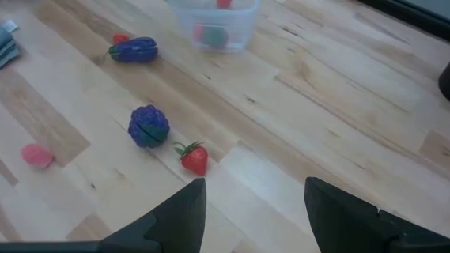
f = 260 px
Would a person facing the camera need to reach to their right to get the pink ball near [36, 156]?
Yes

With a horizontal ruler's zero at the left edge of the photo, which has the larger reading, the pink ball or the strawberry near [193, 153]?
The strawberry

